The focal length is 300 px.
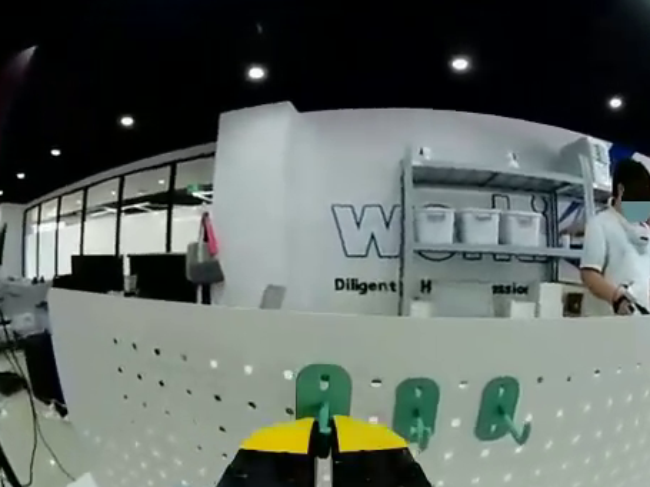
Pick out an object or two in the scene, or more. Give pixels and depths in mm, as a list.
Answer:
- green hook (322, 396): 157 mm
- white pegboard (147, 382): 188 mm

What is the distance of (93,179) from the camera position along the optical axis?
12.756ft

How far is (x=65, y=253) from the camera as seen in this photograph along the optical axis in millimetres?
3827

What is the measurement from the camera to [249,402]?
0.556ft

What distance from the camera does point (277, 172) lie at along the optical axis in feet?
8.271

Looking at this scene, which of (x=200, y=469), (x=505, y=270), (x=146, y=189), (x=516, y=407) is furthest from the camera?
(x=146, y=189)

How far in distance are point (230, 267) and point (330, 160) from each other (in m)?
1.292

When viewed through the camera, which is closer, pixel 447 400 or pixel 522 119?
pixel 447 400

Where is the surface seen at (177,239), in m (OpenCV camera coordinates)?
(-1.828, -0.089, 3.460)

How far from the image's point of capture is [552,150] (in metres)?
2.279

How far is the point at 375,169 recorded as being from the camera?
258.0cm

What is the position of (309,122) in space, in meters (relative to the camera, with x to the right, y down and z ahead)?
(-0.147, -1.168, 2.732)

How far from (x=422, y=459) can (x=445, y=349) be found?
76mm

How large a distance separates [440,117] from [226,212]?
2143mm

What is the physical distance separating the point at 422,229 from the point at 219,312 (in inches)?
76.64

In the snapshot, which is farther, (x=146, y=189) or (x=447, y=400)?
(x=146, y=189)

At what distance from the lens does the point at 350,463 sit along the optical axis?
0.230 feet

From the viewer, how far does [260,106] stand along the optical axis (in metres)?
2.618
